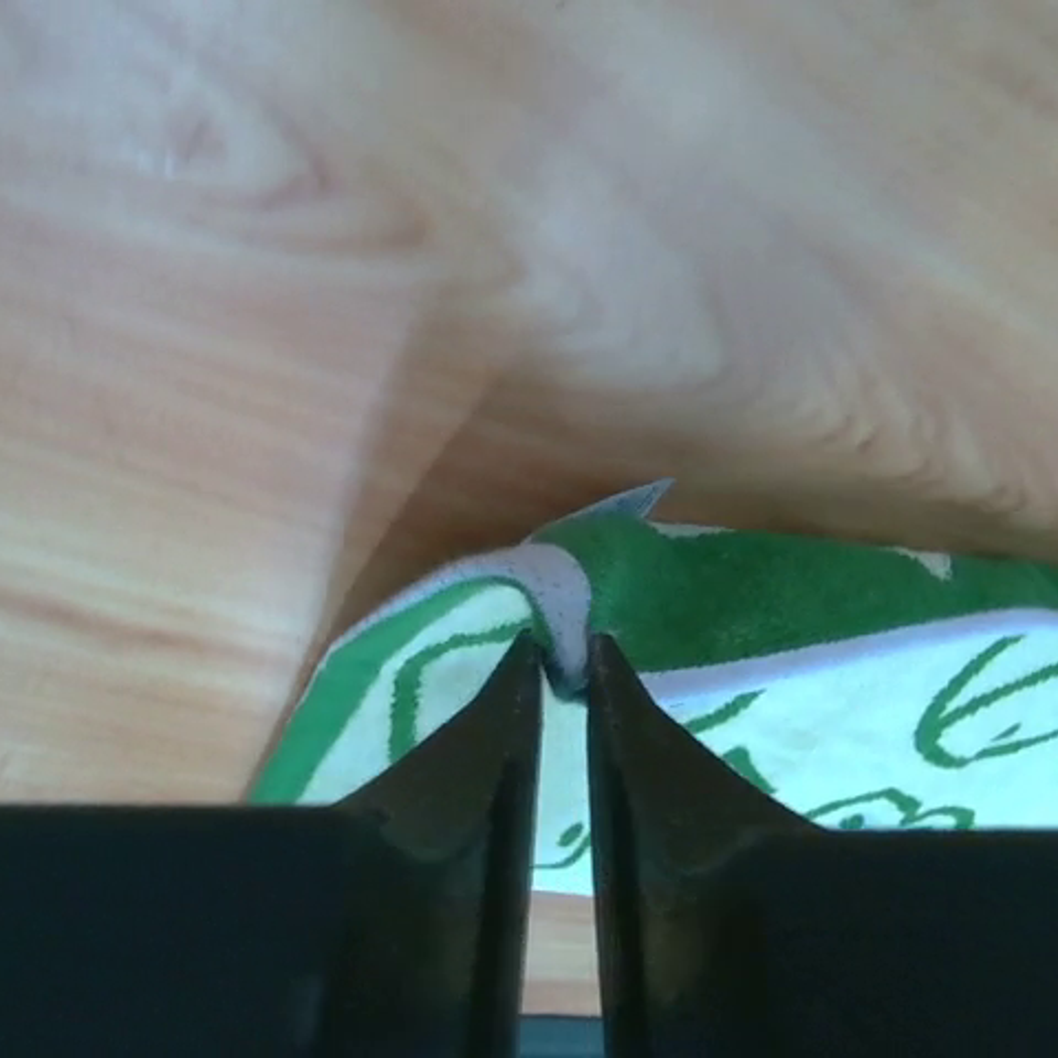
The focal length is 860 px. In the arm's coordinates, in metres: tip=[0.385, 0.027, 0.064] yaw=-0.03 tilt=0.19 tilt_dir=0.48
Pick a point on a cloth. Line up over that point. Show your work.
Cloth: at (891, 688)
Spot straight below the gripper: (525, 462)
Gap right in the image ≈ 0.110 m
Gap up in the image ≈ -0.101 m
Image right, in the arm's axes = (cos(yaw), sin(yaw)) = (cos(-0.03), sin(-0.03)) = (1.000, -0.030)
Image up, in the arm's axes = (-sin(yaw), cos(yaw)) = (0.030, 1.000)
Move = gap right × image right + gap up × image up = 0.110 × (1.000, -0.030) + (-0.101) × (0.030, 1.000) = (0.107, -0.104) m
Target = tip + move = (0.385, 0.027) + (0.107, -0.104) = (0.492, -0.077) m
Distance to move = √(0.107² + (-0.104)²) = 0.149 m
Already lined up (within 0.02 m)? 0.149 ≥ 0.02, so no
